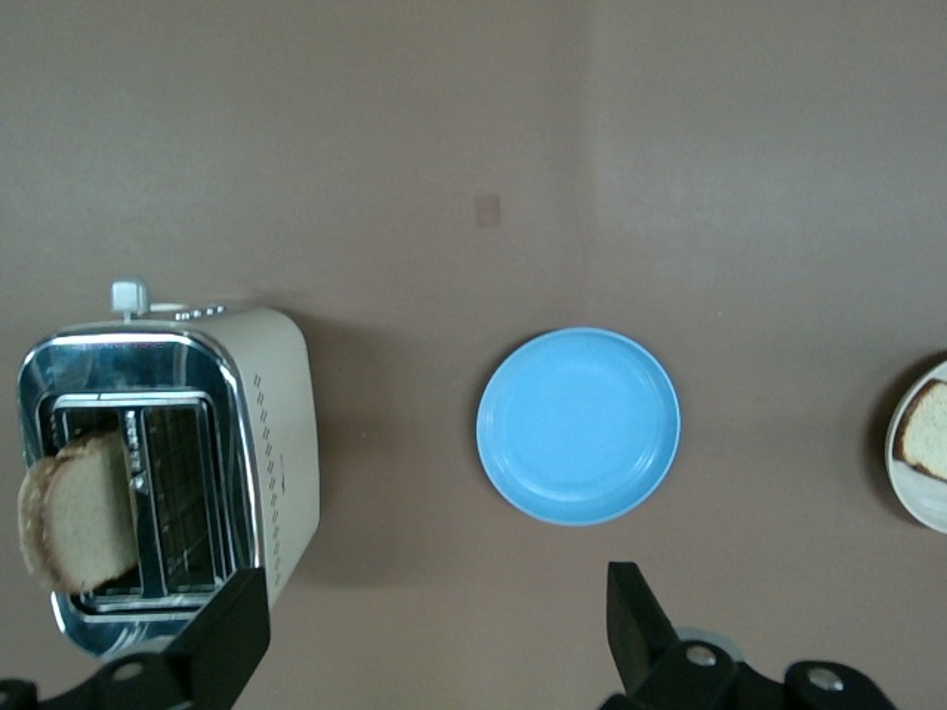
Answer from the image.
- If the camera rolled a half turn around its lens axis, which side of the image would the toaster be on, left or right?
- right
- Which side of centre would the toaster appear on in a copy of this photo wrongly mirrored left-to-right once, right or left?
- right
